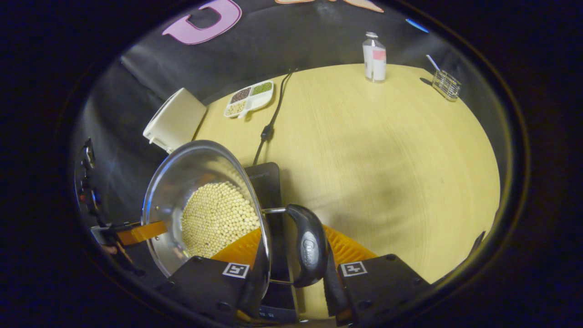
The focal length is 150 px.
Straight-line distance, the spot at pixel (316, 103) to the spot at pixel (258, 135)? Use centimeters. 16.1 centimeters.
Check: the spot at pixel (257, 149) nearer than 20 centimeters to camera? Nope.
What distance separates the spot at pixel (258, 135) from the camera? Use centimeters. 31.4 centimeters.
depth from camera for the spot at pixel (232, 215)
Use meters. 0.174 meters.
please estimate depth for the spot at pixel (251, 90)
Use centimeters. 38.9 centimeters.
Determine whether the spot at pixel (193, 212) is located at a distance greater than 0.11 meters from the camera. Yep.
